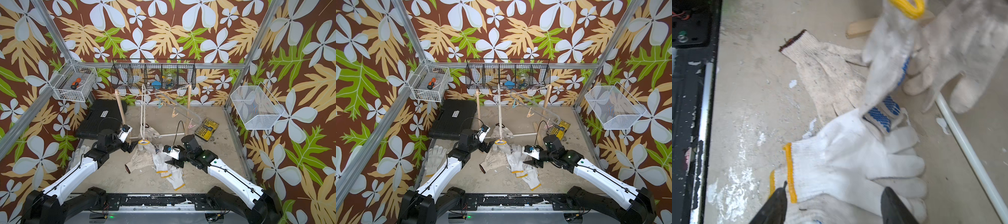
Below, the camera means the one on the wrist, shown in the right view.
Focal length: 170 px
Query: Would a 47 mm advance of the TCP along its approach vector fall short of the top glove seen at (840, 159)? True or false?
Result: True
